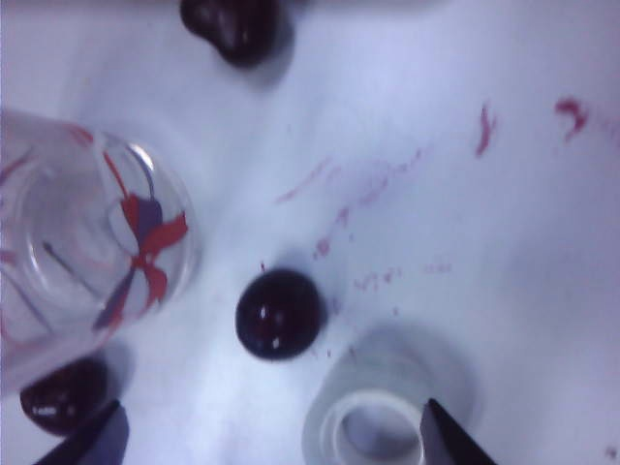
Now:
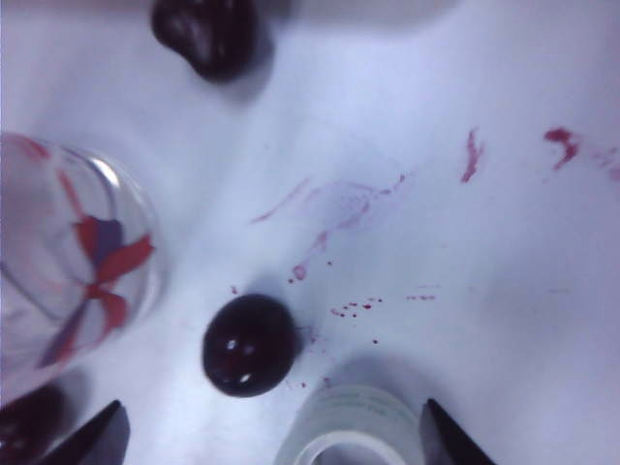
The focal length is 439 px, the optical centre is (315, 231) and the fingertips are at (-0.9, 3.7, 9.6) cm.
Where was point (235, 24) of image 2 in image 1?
[258, 11]
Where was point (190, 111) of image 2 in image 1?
[216, 97]
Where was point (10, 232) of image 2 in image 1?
[56, 215]
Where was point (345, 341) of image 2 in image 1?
[367, 312]
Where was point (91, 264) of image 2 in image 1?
[135, 239]
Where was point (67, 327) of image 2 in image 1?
[116, 296]
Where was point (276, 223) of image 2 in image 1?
[300, 201]
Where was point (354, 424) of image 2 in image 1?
[378, 384]
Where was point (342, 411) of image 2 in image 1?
[366, 372]
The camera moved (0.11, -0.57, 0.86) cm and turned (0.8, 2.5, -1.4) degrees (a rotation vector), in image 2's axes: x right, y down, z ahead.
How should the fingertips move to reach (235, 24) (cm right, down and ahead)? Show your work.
Same point in image 1: (258, 11)
Lens distortion: small
Corrected for the turn = (258, 11) rotated by (-0.8, -2.5, 1.4) degrees = (244, 16)
Disparity in x = 244 - 235 = 9 px, too small to triangulate
Estimated depth ≈ 12.1 cm
Right of the camera = (x - centre x) * depth / focal length = (235 - 315) * 12.1 / 439 = -2.2 cm
Down from the camera = (y - centre y) * depth / focal length = (24 - 231) * 12.1 / 439 = -5.7 cm
From the fingertips = (right, down, depth) - fingertips = (-2.2, -5.7, 12.1) - (-0.9, 3.7, 9.6) = (-1.3, -9.4, 2.5) cm
Between the fingers? no
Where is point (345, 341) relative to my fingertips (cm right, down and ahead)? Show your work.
Same point in image 1: (367, 312)
Lens distortion: small
Corrected for the turn = (367, 312) rotated by (-0.8, -2.5, 1.4) degrees = (346, 319)
Disparity in y = 319 - 341 = -22 px
Pixels from centre = 319 - 231 = 88 px
Depth = (focal length * move down - pixels from centre * move ahead) / disparity = (439 * (-0.57) - 88 * 0.86) / (-22) = (-250.23 - 75.68) / (-22) = -325.91 / (-22) = 14.8 cm
Right of the camera = (x - centre x) * depth / focal length = (345 - 315) * 14.8 / 439 = 1.0 cm
Down from the camera = (y - centre y) * depth / focal length = (341 - 231) * 14.8 / 439 = 3.7 cm
From the fingertips = (right, down, depth) - fingertips = (1.0, 3.7, 14.8) - (-0.9, 3.7, 9.6) = (1.9, 0.0, 5.2) cm
Between the fingers? no
